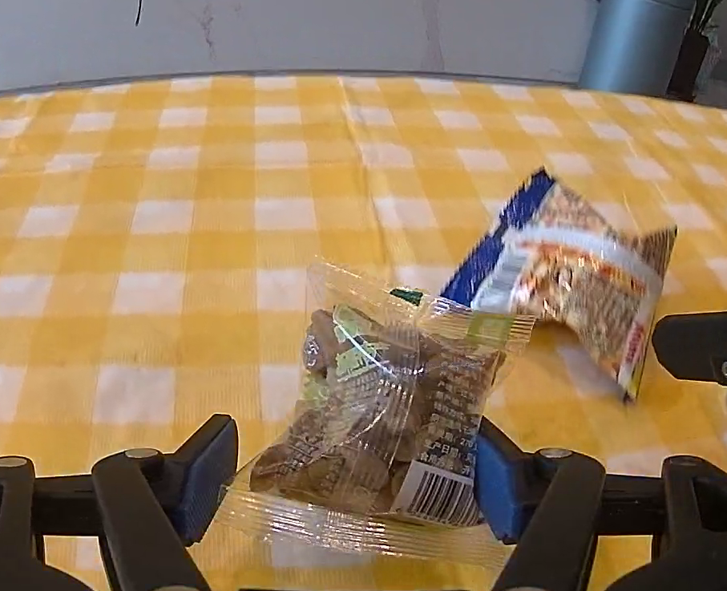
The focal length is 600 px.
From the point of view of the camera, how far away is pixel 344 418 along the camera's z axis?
13.9cm

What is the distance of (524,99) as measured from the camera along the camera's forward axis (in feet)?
1.453

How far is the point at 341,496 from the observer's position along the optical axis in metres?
0.133

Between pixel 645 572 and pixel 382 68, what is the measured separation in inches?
59.77

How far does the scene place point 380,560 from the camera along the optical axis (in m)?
0.175

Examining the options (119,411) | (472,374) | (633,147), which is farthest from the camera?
(633,147)

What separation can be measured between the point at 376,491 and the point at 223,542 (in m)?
0.069

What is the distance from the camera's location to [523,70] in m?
1.516

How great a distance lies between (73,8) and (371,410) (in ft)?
4.598

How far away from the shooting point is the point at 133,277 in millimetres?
254

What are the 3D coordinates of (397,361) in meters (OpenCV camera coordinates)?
(0.008, 0.016, 0.144)

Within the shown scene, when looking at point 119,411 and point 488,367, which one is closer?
point 488,367

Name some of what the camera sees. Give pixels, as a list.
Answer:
- clear snack pack (391, 400)

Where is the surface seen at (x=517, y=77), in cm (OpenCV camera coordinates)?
(42.3, -59.5, 152.6)

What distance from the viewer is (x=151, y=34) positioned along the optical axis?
49.29 inches

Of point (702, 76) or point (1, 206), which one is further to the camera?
point (702, 76)

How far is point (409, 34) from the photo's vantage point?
139.5cm

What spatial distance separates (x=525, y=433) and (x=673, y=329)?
0.270 ft
